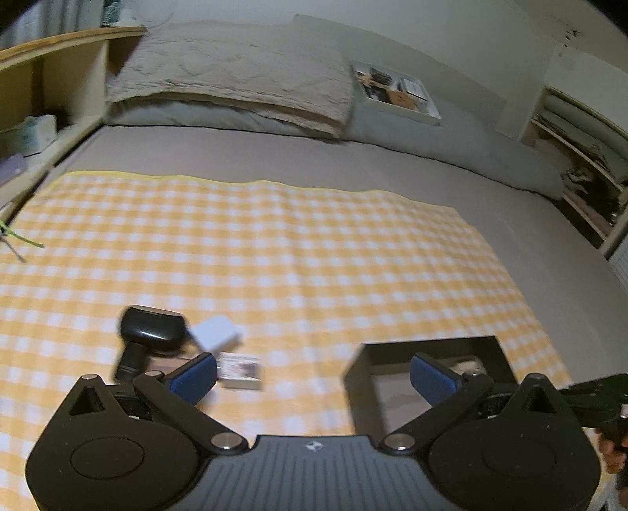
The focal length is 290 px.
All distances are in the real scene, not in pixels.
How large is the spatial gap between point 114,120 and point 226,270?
2.207ft

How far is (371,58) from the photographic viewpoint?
2.954ft

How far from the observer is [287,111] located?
2.402ft

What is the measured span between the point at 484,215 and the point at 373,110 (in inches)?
19.34

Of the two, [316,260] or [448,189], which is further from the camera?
[448,189]

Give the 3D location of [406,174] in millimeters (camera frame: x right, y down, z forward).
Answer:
(279, -329, 795)

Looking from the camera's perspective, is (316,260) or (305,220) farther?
(305,220)

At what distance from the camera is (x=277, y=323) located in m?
0.351

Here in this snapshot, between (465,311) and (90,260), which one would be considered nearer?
(90,260)

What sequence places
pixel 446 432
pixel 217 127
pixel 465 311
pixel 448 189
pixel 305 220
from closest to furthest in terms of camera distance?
pixel 446 432, pixel 465 311, pixel 305 220, pixel 217 127, pixel 448 189

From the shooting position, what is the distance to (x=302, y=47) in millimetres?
658

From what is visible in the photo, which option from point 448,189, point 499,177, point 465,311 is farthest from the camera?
point 499,177

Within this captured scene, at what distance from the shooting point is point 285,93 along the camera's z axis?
26.84 inches

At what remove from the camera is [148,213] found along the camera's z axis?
0.418 meters

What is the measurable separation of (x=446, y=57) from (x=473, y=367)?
52.76 inches

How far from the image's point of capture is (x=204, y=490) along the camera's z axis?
4.3cm

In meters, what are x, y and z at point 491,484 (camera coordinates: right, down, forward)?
(0.036, 0.040, 0.040)

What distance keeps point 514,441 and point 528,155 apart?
1.591 meters

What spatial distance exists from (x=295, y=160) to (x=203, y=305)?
48.5cm

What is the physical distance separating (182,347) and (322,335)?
16.5cm

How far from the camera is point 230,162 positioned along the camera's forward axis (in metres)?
0.607

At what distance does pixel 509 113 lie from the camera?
1167 millimetres

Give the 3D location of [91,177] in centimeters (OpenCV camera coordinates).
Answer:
(-42.7, -20.9, 42.0)
